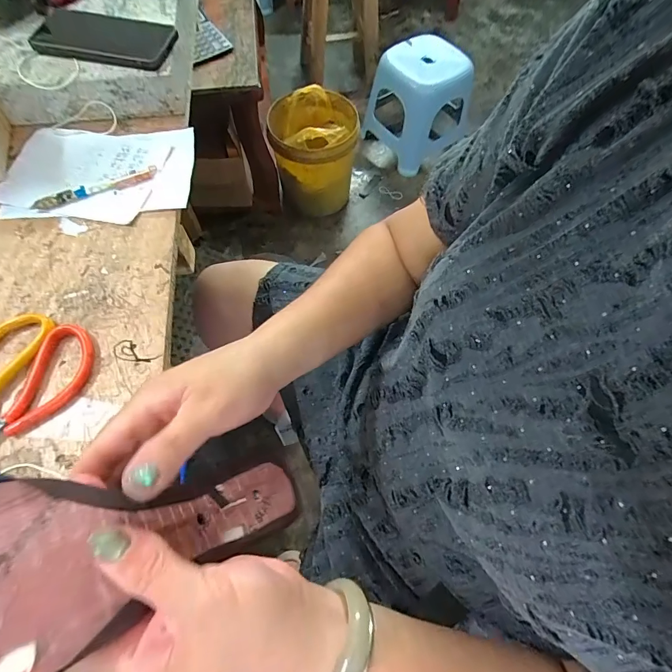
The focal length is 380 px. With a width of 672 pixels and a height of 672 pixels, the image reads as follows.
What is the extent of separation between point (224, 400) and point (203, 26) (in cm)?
106.7

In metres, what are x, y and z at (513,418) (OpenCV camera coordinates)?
(0.104, 0.048, 0.225)

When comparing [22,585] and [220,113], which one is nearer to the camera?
[22,585]

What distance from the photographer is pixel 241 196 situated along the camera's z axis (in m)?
1.230

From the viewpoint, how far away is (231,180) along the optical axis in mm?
1161

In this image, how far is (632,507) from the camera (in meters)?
0.163

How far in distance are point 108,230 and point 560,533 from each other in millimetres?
485

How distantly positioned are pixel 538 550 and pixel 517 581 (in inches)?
0.95

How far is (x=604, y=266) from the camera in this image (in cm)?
18.9

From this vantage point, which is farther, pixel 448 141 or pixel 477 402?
pixel 448 141

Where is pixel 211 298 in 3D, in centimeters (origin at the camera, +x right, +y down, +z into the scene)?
(-19.0, -5.7, 58.4)

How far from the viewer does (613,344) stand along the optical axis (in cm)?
18.8

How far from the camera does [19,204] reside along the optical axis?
0.438 meters

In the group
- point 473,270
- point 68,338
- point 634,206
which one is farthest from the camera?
point 68,338

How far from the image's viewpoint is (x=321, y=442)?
49.8cm

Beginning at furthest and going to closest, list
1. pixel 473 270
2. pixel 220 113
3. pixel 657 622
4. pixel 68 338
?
pixel 220 113, pixel 68 338, pixel 473 270, pixel 657 622

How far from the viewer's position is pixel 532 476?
20.2 cm

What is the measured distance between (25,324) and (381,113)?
141.9cm

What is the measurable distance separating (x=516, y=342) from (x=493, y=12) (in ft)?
7.951

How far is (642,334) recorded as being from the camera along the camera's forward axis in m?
0.173

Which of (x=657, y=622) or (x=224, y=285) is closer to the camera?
(x=657, y=622)

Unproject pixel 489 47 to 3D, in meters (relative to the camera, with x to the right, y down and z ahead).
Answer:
(0.717, -1.352, 1.799)

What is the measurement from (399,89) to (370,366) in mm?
1255
